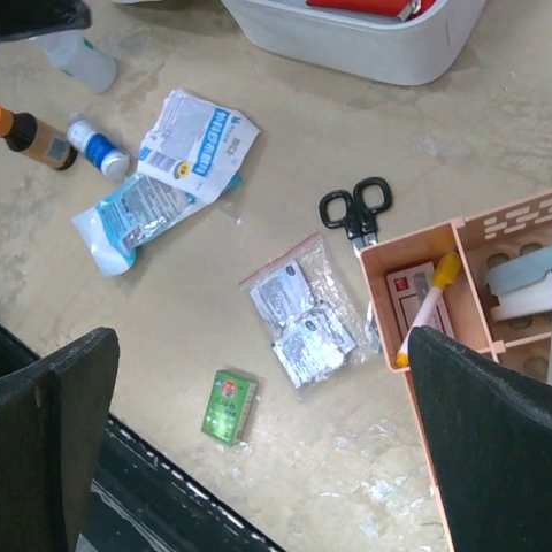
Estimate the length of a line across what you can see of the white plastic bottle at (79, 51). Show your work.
Real size ≈ 4.2 cm
Endpoints: (63, 71), (88, 41)
Size in pixels = √((88 - 63)² + (71 - 41)²) = 39 px
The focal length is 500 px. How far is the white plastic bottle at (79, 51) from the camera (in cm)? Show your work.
Depth = focal length · real size / size in pixels = 500 · 4.2 / 39 = 53.8 cm
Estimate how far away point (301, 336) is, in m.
0.42
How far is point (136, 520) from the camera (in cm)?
47.0
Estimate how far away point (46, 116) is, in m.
0.61
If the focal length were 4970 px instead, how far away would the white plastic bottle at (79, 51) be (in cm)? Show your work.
Depth = focal length · real size / size in pixels = 4970 · 4.2 / 39 = 535.2 cm
